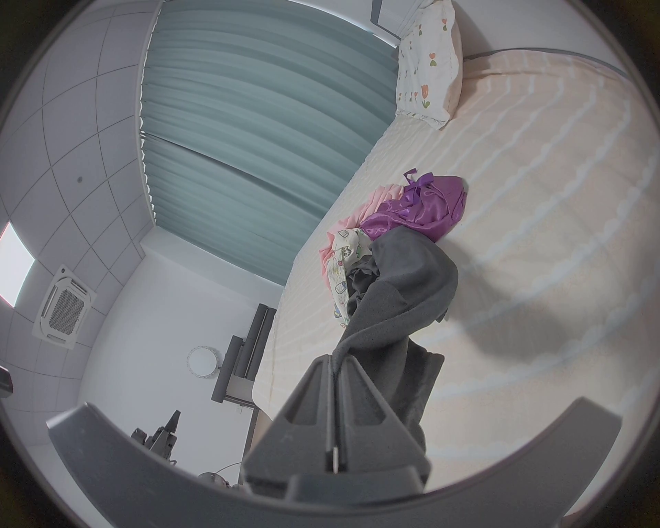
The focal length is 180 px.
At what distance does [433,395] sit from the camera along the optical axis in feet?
0.597

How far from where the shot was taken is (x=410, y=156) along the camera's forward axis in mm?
514

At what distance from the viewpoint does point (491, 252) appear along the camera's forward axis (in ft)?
0.635

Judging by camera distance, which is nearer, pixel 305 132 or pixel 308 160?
pixel 305 132

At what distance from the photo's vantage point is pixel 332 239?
509 millimetres

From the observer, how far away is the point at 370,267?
0.391 meters

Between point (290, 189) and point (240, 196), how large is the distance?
640 mm

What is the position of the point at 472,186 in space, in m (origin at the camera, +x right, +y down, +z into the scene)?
(0.261, -0.142, 0.255)

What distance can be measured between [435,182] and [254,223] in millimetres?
2222

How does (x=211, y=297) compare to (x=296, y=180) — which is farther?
(x=211, y=297)

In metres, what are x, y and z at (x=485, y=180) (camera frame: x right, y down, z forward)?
(0.271, -0.145, 0.230)

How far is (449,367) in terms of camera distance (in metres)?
0.185

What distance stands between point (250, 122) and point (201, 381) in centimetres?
332.8

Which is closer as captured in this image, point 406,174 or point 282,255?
point 406,174

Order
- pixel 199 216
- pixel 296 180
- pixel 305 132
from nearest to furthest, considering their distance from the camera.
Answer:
pixel 305 132 → pixel 296 180 → pixel 199 216

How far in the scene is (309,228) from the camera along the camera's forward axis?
2.083 metres

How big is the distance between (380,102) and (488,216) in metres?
1.409

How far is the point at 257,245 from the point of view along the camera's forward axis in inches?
97.00

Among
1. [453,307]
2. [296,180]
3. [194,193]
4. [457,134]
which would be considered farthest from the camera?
[194,193]

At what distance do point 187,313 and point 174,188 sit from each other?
1896 millimetres

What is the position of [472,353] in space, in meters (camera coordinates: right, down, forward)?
(0.174, 0.109, 0.167)

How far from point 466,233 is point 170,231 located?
3808 millimetres

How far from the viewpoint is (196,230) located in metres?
2.356
